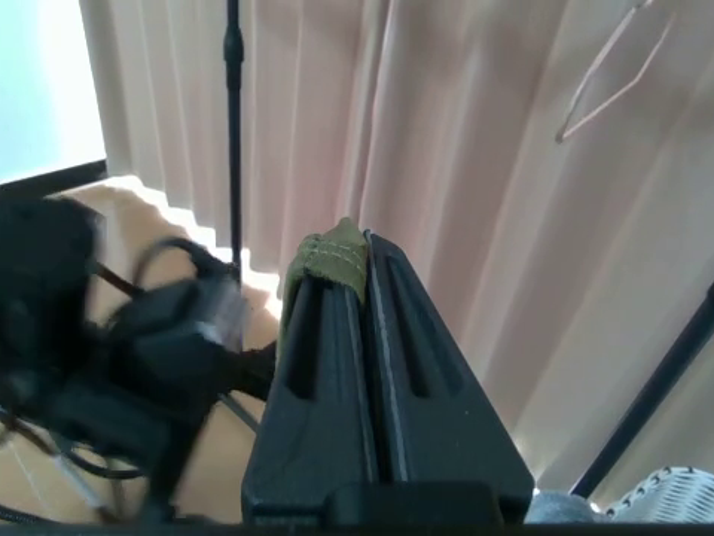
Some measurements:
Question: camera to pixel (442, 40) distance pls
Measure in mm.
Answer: About 796 mm.

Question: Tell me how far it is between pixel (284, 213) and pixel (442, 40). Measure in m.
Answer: About 0.560 m.

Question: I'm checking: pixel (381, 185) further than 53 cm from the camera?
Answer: Yes.

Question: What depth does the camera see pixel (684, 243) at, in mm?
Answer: About 733 mm.

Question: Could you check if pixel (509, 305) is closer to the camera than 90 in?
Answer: Yes.

